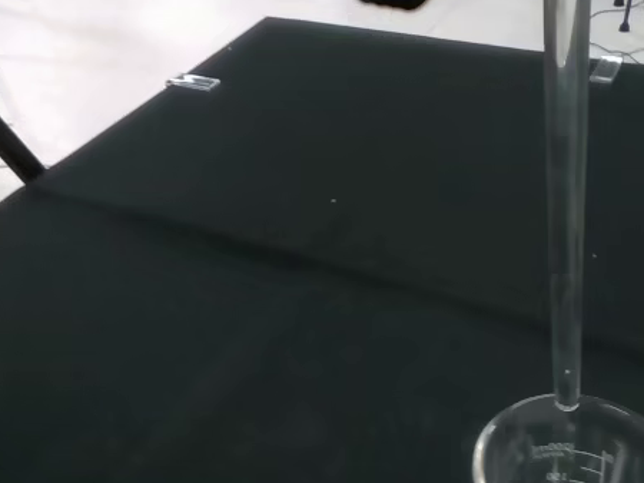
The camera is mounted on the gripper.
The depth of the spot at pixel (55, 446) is 449 millimetres.
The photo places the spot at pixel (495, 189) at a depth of 595 millimetres.
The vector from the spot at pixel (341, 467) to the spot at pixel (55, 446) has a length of 145 millimetres.
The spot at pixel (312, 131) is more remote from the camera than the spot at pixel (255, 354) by 196 millimetres.
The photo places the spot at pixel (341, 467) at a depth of 420 millimetres.
